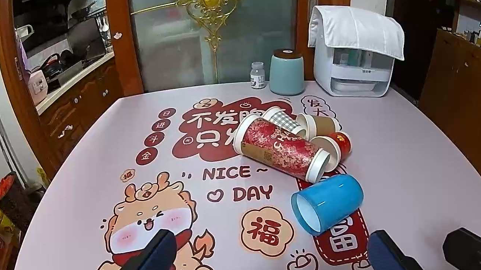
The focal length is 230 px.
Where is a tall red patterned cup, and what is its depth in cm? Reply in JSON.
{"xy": [259, 139], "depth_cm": 41.1}
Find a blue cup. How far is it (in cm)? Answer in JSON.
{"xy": [322, 204], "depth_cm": 31.2}
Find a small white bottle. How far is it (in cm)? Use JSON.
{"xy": [257, 73], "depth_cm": 71.4}
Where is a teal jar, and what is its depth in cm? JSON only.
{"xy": [285, 76], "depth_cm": 66.3}
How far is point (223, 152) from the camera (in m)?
0.489
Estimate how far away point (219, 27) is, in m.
0.689
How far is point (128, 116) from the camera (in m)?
0.628
